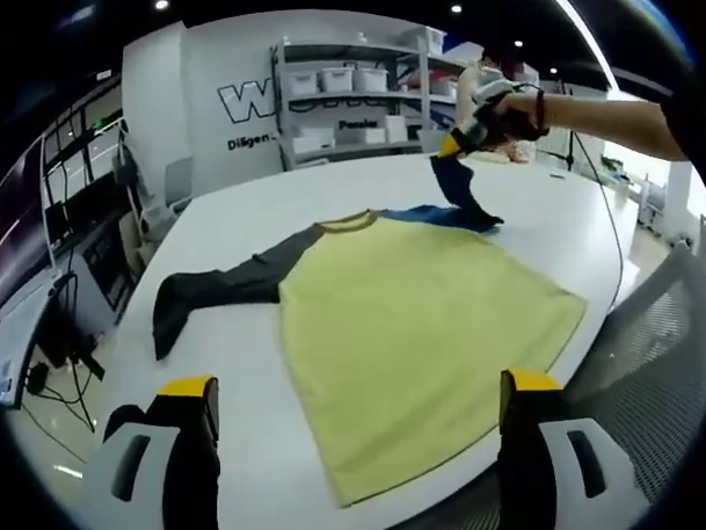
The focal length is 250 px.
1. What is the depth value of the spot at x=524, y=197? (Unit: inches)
23.4 in.
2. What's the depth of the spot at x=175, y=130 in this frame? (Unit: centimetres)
157.9 cm.
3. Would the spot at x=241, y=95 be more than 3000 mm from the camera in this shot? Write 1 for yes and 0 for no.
0
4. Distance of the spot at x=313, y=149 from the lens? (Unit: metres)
2.060 m.
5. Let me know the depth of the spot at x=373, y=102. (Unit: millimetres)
2576 mm.
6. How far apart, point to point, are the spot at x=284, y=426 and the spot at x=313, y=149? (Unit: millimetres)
2260 mm.
